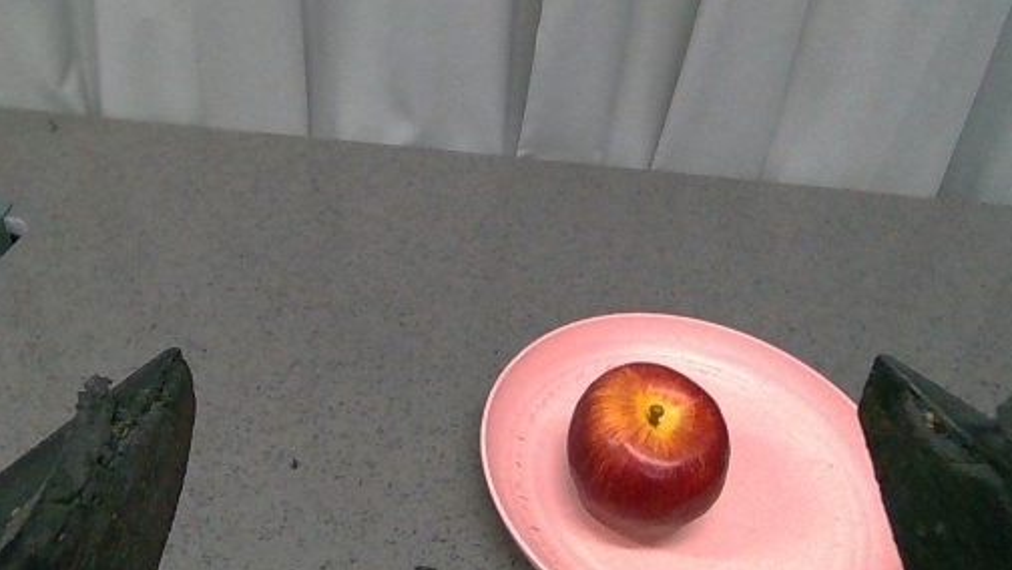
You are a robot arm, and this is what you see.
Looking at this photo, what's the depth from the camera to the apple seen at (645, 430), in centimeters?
Somewhere near 38.1 centimeters.
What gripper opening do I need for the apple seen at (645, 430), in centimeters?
7.7 centimeters or so.
